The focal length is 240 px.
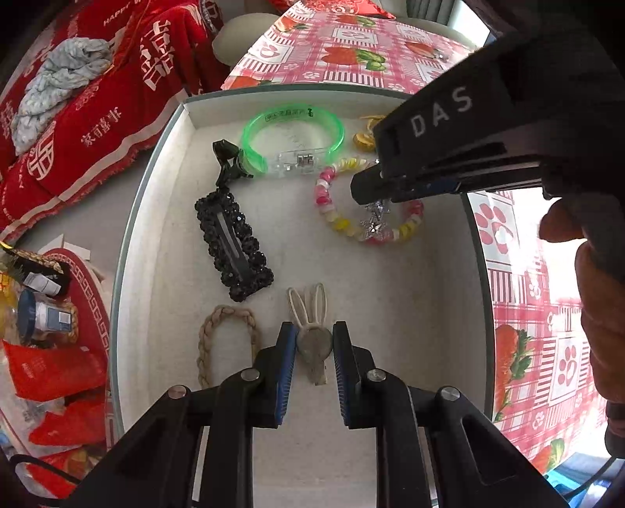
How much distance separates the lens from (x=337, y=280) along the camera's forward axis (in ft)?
0.453

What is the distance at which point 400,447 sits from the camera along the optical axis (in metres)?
0.045

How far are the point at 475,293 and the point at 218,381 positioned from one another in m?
0.157

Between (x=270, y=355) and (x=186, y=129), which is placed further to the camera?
(x=186, y=129)

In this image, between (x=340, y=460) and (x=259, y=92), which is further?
(x=259, y=92)

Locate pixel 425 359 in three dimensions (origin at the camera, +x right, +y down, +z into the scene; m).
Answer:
(0.066, 0.055, 0.126)

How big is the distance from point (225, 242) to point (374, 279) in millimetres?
91

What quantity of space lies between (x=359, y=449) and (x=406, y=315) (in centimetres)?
8.6

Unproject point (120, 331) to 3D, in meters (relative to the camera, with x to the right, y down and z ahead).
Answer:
(-0.112, 0.037, 0.102)

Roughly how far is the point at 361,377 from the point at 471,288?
9.1 centimetres

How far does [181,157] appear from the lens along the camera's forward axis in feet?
0.538

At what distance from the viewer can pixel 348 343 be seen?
99 millimetres

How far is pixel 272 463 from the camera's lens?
106mm

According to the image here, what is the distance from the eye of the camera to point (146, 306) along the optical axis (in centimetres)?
13.0

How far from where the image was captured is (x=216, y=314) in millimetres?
127

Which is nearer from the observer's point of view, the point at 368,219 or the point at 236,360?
the point at 236,360

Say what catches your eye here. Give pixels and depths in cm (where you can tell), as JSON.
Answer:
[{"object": "silver star hair clip", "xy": [375, 223], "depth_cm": 14.7}, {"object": "green bangle", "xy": [293, 137]}, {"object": "black beaded hair clip", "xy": [234, 242], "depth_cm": 13.5}, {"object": "braided beige hair tie", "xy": [223, 336]}, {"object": "pink-and-yellow bead bracelet", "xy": [329, 205]}, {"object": "yellow hair tie", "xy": [365, 135]}]

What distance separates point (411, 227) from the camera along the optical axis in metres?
0.145
